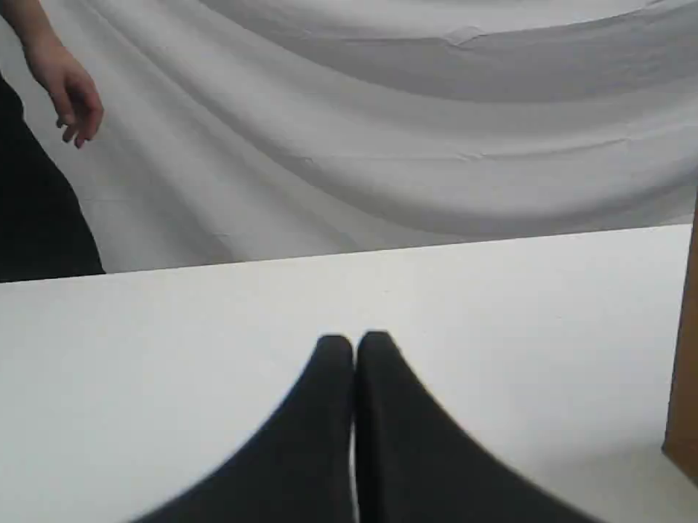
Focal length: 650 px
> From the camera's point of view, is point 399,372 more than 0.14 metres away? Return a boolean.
False
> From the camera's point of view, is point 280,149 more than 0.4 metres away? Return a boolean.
True
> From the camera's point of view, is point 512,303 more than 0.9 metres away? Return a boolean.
False
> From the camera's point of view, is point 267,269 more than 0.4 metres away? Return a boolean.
True
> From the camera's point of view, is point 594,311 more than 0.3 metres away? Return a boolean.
True
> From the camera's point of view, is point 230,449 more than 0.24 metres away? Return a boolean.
True
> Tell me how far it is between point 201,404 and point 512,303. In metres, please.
Approximately 0.276 metres
